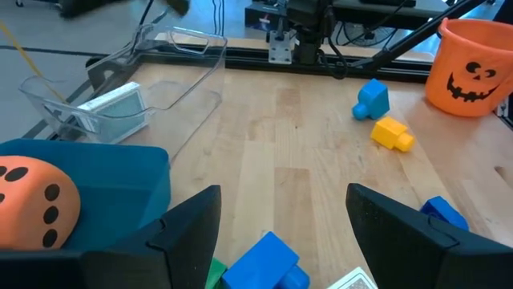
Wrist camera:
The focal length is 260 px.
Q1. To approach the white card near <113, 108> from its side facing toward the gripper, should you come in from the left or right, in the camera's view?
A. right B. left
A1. A

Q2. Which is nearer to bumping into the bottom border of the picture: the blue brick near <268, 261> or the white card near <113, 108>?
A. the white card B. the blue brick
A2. B

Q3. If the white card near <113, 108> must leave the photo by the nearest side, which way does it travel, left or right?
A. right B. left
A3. B

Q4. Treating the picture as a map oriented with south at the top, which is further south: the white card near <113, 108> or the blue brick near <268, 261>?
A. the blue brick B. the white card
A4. B

